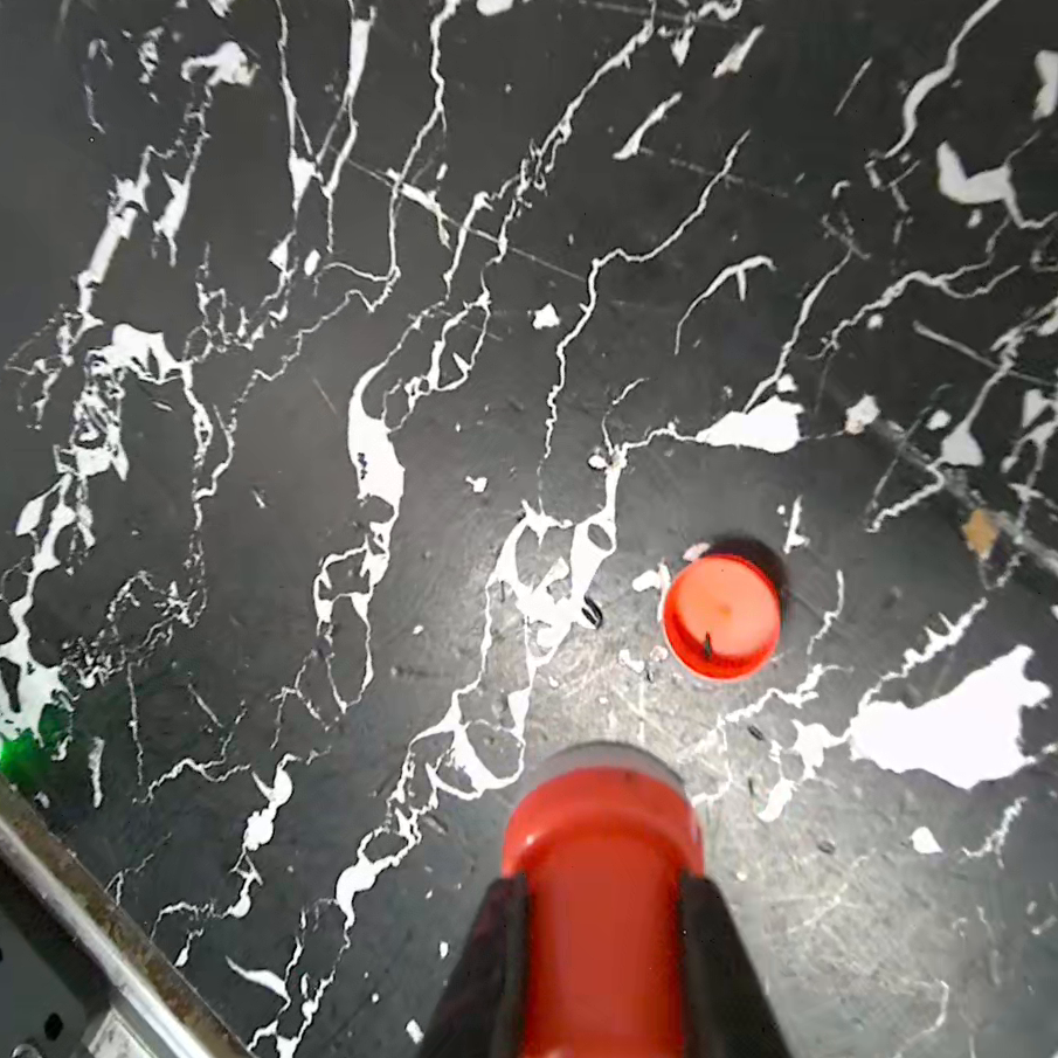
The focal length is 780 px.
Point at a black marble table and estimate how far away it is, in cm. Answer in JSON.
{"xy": [254, 125], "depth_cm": 20.2}
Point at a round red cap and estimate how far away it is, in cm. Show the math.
Pixel: (721, 616)
Endpoints: (721, 553), (721, 679)
Apparent size = 679 - 553 = 126 px
Real size ~ 2.7 cm
Depth = focal length * real size / apparent size = 780 * 2.7 / 126 = 16.7 cm
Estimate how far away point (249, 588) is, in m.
0.22
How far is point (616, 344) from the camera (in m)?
0.18
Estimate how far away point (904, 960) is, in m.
0.18
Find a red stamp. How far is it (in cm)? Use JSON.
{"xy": [604, 961], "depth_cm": 7.7}
